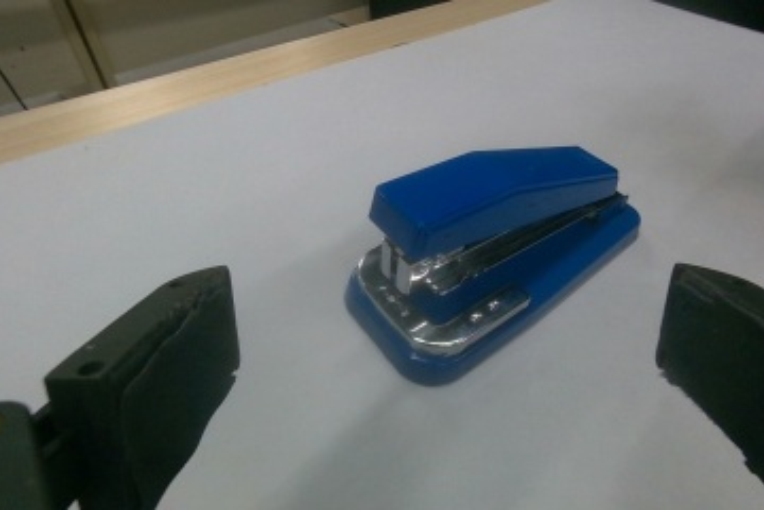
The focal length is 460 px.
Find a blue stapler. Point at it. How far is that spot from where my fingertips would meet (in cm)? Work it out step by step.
Where the fingertips would meet: at (438, 285), depth ≈ 11.4 cm
Blue stapler: at (504, 222), depth ≈ 15.1 cm
Forward = object depth - fingertip depth = 15.1 - 11.4 = 3.7 cm
Right of the fingertips ≈ 2.5 cm
Down from the fingertips ≈ -1.8 cm
Total distance = sqrt(forward^2 + right^2 + down^2) = sqrt(3.7^2 + 2.5^2 + (-1.8)^2) = 4.8 cm
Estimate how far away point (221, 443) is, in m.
0.141
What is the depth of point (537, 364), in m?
0.164
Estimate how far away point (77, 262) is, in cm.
18.9
